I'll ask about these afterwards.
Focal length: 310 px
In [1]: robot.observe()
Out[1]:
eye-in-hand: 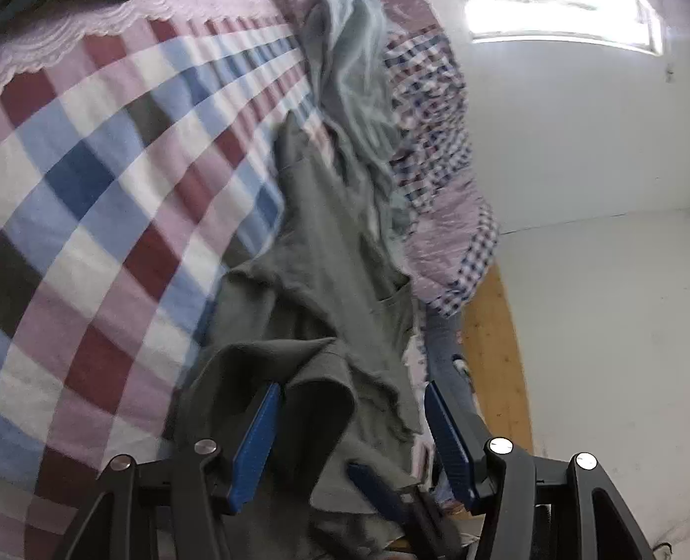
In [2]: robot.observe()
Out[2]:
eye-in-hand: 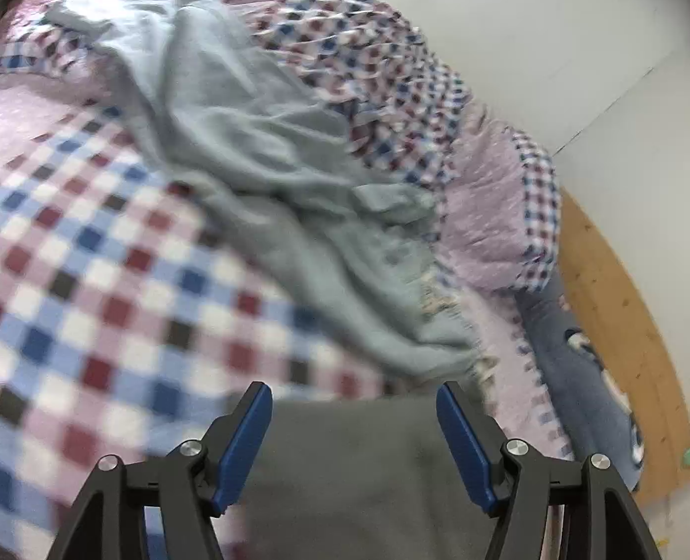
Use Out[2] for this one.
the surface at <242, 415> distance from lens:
3.4 inches.
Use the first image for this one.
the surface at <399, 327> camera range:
21.7 inches.
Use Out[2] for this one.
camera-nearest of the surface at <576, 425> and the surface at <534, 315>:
The surface at <576, 425>.
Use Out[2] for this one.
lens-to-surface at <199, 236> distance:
9.7 inches.
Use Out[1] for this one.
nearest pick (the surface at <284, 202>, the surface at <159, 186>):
The surface at <159, 186>.
